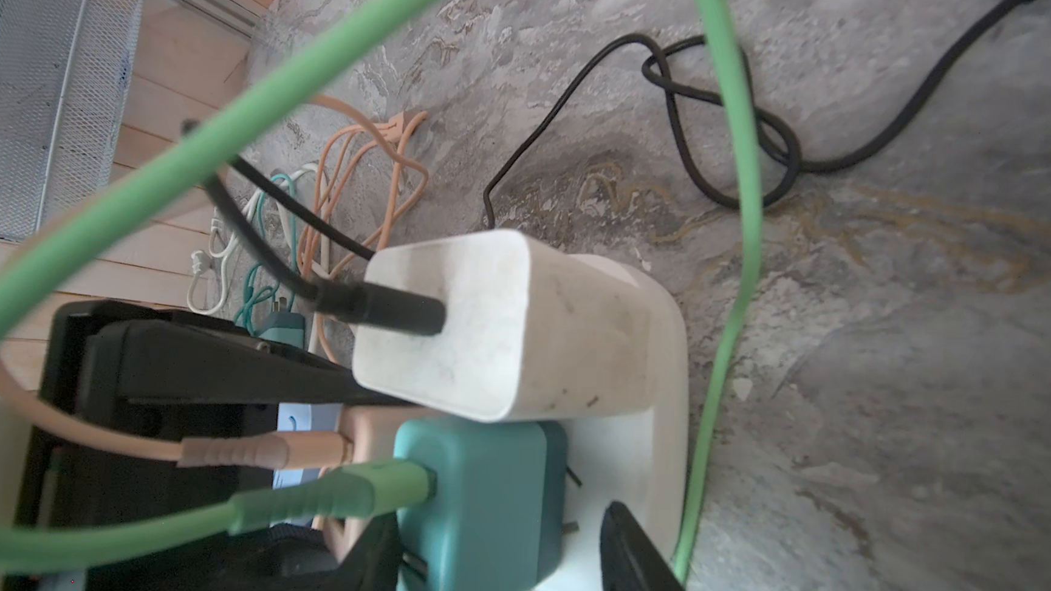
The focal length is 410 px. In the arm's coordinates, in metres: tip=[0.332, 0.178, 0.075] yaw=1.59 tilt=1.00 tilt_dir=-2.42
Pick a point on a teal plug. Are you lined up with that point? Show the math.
Teal plug: at (484, 536)
Spot straight below the gripper: (485, 529)
Gap right in the picture ≈ 0.002 m
Gap up in the picture ≈ 0.000 m
Picture right, in the arm's axes = (cos(yaw), sin(yaw)) = (cos(1.59), sin(1.59)) = (-0.019, 1.000)
Picture up, in the arm's axes = (-sin(yaw), cos(yaw)) = (-1.000, -0.019)
Move = gap right × picture right + gap up × picture up = 0.002 × (-0.019, 1.000) + 0.000 × (-1.000, -0.019) = (0.000, 0.002) m
Goal = tip + move = (0.332, 0.178) + (0.000, 0.002) = (0.332, 0.180) m
Length of the move = √(0.000² + 0.002²) = 0.002 m
Lined up (within 0.02 m)? 0.002 < 0.02, so yes
